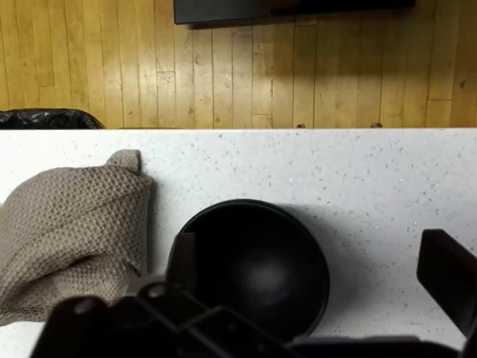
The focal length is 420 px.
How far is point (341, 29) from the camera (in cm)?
110.8
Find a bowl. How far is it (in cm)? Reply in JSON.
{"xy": [263, 269], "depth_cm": 36.0}
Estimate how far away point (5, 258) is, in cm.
35.7
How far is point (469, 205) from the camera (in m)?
0.32
